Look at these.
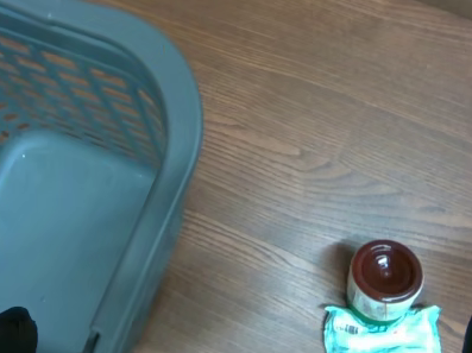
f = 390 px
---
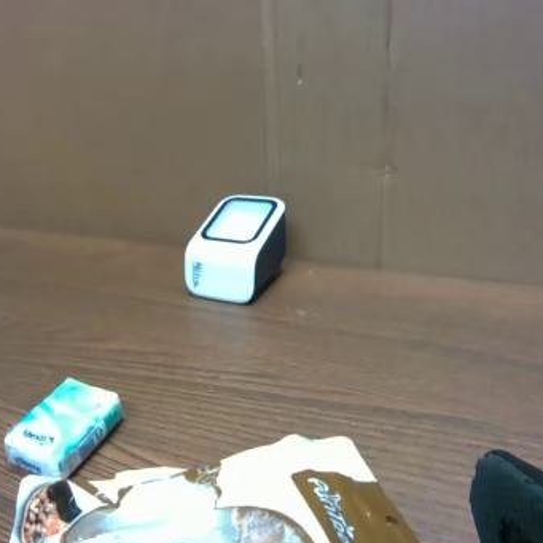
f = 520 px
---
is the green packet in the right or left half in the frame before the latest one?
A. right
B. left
A.
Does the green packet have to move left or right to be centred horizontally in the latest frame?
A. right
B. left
A.
